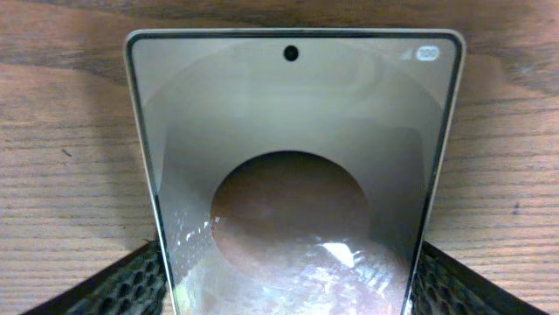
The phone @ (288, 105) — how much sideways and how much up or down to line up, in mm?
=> Right 3 mm, up 52 mm.
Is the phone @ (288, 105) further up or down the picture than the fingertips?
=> Up.
